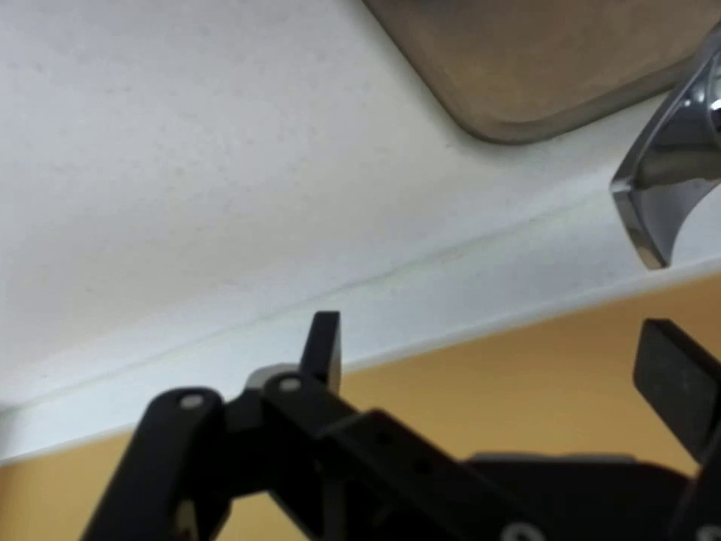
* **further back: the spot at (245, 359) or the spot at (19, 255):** the spot at (245, 359)
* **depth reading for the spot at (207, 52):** 0.21 metres
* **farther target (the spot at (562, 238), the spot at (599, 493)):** the spot at (562, 238)
